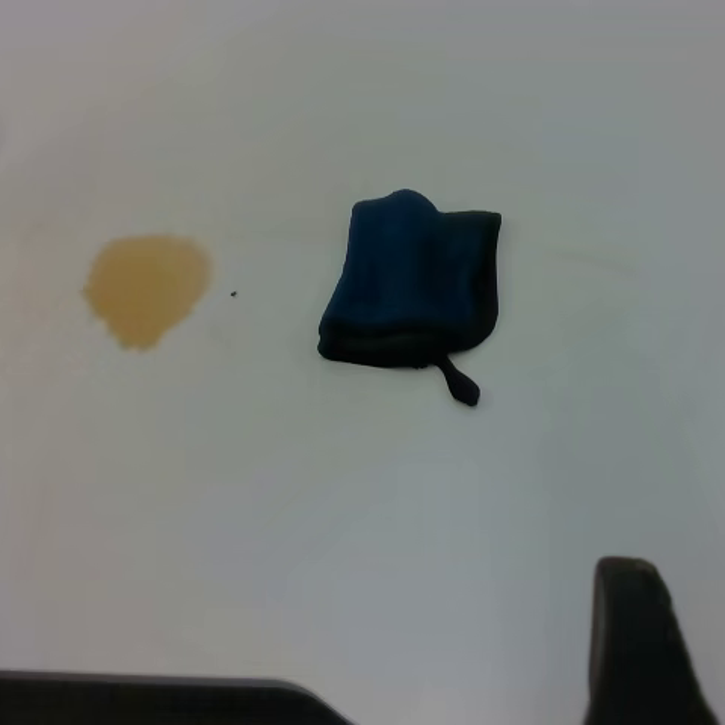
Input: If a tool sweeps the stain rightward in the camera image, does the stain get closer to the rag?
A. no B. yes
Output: B.
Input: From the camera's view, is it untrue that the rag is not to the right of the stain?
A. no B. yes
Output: B.
